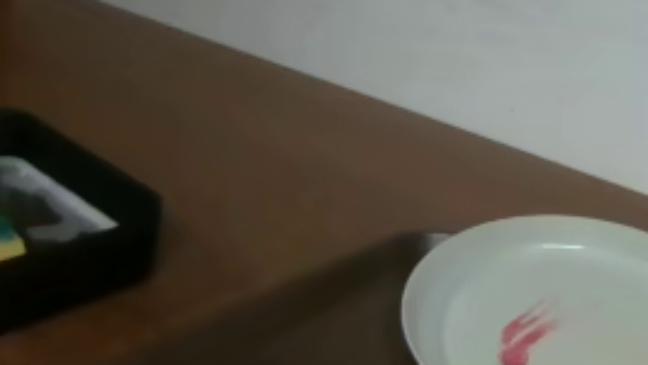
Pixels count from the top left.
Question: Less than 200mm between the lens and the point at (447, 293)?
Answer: No.

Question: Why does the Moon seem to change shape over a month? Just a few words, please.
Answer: We see different sunlit portions

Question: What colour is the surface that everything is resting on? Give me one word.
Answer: Brown

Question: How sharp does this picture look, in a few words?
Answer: Soft and somewhat blurry

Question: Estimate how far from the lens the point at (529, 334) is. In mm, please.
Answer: 410

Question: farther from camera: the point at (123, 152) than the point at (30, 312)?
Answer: Yes.

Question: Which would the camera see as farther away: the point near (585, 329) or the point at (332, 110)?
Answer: point at (332, 110)

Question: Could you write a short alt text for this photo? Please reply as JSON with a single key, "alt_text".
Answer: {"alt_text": "A pale round plate with a red smear, near a black container on a brown surface beside a pale wall"}

